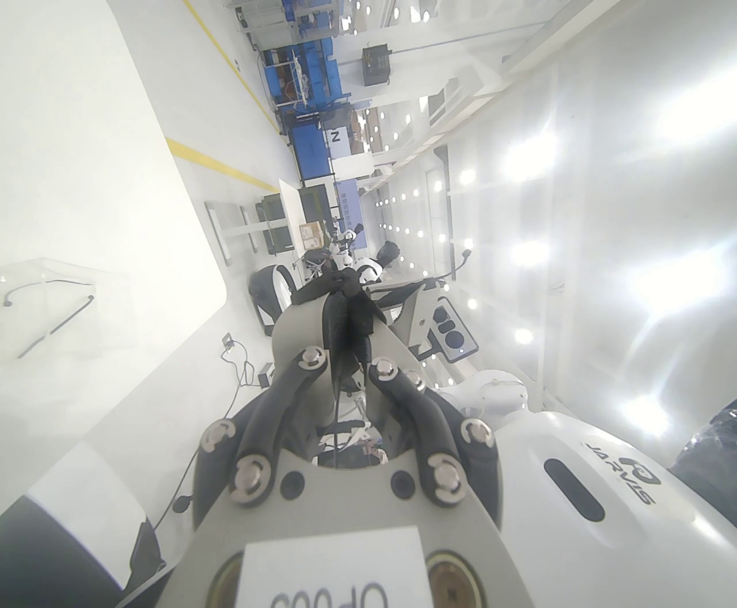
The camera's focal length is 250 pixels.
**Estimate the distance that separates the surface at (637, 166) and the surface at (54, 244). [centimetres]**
About 457 cm

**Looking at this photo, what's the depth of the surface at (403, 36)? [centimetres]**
About 450 cm

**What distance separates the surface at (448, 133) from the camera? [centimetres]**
About 582 cm

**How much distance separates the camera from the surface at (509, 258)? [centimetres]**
About 469 cm

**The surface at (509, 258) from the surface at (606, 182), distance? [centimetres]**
About 170 cm

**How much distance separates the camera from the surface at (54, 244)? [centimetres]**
About 29 cm

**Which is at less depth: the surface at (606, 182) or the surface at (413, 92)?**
The surface at (606, 182)

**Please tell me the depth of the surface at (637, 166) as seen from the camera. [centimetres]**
About 286 cm

